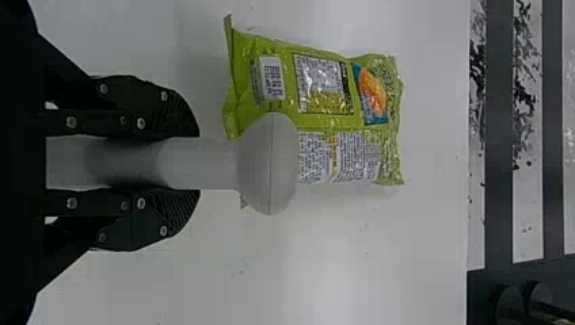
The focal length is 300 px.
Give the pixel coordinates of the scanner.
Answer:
[267,165]

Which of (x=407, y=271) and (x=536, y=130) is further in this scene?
(x=536, y=130)

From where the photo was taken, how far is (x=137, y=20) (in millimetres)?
264

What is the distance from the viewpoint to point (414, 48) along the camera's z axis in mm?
434

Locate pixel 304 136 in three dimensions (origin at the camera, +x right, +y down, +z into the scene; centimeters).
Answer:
(1.1, -2.3, 27.1)

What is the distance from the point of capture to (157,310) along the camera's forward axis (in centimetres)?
26.3

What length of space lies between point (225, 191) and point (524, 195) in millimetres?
2374

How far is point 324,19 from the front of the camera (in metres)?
0.362

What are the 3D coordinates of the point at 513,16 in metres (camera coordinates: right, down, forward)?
(1.517, -0.993, 2.004)

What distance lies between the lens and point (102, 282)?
244 millimetres

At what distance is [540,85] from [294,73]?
2.668 m

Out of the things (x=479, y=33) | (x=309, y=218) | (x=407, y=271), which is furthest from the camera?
(x=479, y=33)

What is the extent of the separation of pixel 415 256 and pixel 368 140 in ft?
0.689

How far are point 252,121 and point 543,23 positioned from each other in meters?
2.910

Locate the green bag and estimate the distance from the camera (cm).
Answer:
[319,84], 28.3 cm

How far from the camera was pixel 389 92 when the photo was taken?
350 mm

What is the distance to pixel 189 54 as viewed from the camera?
0.931 ft

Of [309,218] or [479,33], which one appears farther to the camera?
[479,33]

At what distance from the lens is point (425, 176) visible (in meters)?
0.432
